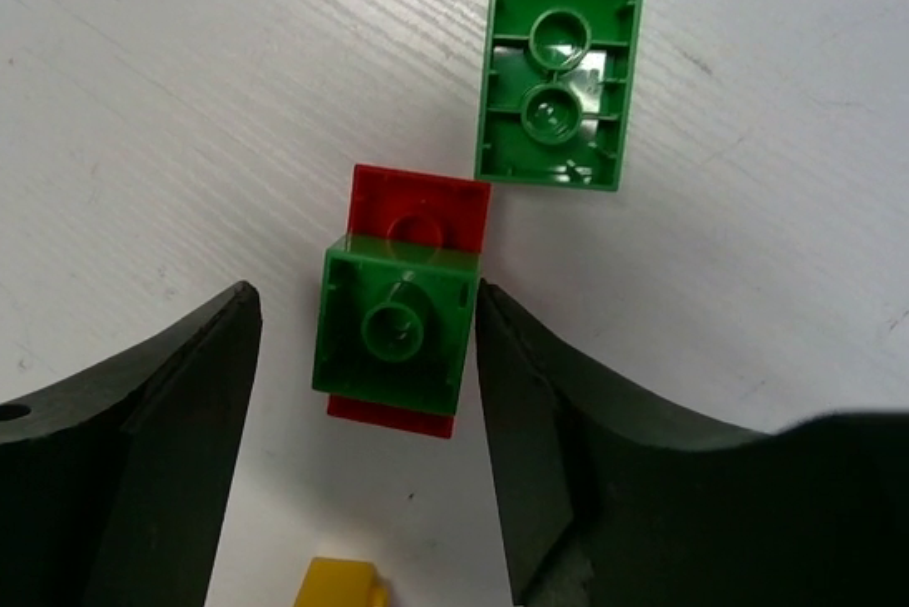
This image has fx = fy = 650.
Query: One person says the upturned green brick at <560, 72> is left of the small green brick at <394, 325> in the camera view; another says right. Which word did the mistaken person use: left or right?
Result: Left.
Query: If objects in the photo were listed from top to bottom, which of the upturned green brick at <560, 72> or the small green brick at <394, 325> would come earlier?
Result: The upturned green brick.
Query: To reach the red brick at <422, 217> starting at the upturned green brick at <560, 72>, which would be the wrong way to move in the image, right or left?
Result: Right.
